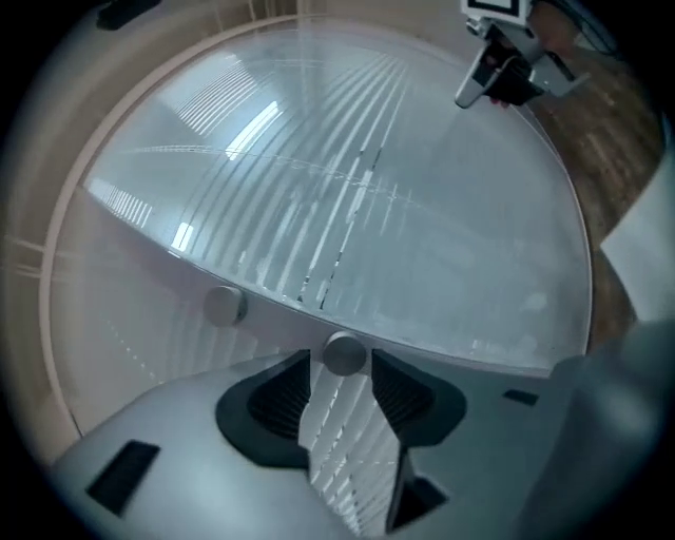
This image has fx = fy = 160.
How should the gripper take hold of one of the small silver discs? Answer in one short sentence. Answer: Close the jaws gently on opposite sides of its round edge.
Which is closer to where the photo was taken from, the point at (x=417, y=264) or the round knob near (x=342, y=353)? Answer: the round knob near (x=342, y=353)
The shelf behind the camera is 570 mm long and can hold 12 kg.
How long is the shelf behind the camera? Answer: 570 mm long
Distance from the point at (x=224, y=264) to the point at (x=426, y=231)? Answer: 20.5 cm
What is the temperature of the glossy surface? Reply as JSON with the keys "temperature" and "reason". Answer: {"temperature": null, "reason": "A photo can't show how warm or cold the surface is."}
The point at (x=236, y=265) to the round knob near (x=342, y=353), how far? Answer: 11.9 cm
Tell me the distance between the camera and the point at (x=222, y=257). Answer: 13.1 cm
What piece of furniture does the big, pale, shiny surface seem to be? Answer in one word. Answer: Table
